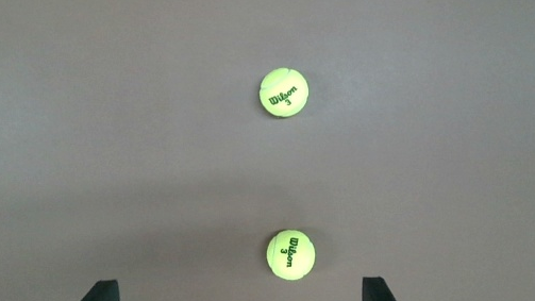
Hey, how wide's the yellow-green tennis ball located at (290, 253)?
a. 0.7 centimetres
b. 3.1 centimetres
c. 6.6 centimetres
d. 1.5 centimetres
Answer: c
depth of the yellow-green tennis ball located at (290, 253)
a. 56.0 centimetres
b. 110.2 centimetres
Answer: a
